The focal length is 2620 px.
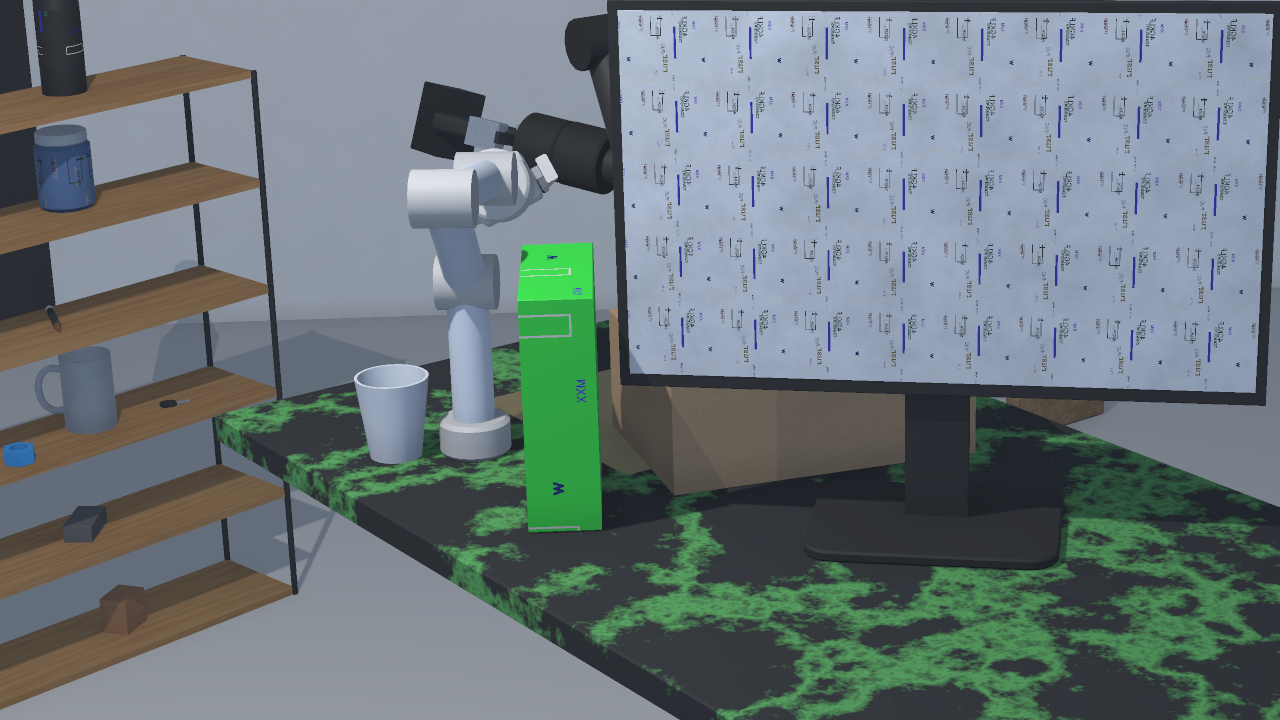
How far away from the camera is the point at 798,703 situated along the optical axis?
1.999 metres

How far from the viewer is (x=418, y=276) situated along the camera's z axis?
5084 mm

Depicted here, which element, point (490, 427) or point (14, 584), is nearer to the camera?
point (490, 427)

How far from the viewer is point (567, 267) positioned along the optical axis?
235.3 centimetres

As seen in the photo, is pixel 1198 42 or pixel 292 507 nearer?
pixel 1198 42

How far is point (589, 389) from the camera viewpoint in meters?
2.292

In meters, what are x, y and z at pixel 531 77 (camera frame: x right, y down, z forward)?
(-0.205, -0.535, 4.960)

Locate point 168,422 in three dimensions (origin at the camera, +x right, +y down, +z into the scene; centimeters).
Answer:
(-65.3, 8.7, 363.1)

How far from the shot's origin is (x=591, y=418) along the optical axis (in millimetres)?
2300

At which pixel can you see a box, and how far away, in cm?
(445, 105), 306.9 cm

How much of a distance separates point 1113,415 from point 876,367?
226.9cm

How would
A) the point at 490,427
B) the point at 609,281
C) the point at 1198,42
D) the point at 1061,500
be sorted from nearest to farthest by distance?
the point at 1198,42, the point at 1061,500, the point at 490,427, the point at 609,281

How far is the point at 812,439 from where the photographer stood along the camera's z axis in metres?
2.433

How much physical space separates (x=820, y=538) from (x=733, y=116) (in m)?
0.374

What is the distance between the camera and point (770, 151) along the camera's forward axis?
2.228m

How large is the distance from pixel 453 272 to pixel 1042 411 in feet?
6.995

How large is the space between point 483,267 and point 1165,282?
0.640m

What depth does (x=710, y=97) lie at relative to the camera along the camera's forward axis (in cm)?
222.2
